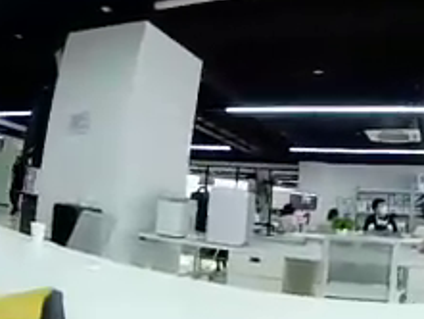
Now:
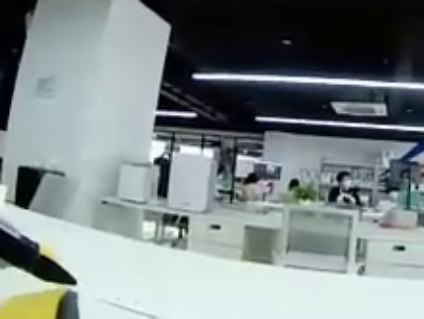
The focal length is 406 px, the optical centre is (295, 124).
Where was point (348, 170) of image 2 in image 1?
[383, 196]
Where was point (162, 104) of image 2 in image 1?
[196, 138]
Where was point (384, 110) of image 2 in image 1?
[418, 135]
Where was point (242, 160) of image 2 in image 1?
[278, 191]
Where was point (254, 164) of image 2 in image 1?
[289, 195]
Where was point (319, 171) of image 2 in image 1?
[355, 200]
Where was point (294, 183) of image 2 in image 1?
[333, 213]
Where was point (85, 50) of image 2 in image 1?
[117, 87]
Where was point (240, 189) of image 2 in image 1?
[277, 221]
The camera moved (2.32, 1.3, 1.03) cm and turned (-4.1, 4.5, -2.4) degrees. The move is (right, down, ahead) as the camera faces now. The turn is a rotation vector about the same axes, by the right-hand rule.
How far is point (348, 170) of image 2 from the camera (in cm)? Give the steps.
In image 1: (383, 196)
Lens distortion: small
With the camera's turn undone = (383, 196) rotated by (4.1, -4.5, 2.4) degrees = (347, 168)
Parallax in y = 168 - 170 = -2 px, too small to triangulate
Depth by eye ≈ 536.5 cm
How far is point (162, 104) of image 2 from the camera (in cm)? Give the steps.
In image 1: (196, 138)
Lens distortion: too large to triangulate
Depth by eye ≈ 543.3 cm
